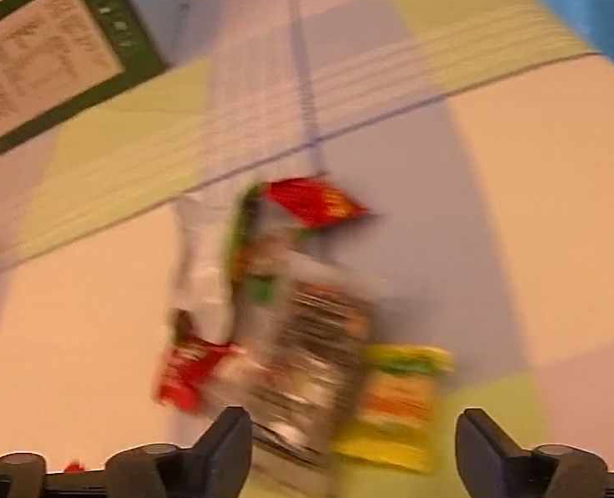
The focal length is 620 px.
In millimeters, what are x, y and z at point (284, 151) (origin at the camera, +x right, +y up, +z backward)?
(-13, 56, -359)

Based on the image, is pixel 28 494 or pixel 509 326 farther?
pixel 509 326

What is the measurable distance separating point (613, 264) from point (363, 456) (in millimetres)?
122

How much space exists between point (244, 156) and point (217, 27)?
22.0cm

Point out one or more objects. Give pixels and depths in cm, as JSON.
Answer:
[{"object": "bench", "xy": [589, 229], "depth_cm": 24.1}]

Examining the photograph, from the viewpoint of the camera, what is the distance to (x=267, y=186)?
1.029 ft

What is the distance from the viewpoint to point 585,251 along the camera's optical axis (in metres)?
0.236

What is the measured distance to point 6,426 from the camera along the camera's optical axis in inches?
11.86

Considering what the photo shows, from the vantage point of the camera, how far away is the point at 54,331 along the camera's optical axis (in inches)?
13.24

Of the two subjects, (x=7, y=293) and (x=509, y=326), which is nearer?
(x=509, y=326)

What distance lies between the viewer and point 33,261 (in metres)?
0.393

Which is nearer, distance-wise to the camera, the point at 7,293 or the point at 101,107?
the point at 7,293

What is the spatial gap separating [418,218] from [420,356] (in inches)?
3.24

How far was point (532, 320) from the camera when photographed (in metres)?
0.225

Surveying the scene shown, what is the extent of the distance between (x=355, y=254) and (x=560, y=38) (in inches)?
7.41

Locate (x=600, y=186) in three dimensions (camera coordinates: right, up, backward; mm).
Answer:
(128, 29, -254)

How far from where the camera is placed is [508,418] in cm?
20.4

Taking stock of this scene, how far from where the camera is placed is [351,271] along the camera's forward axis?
279 mm
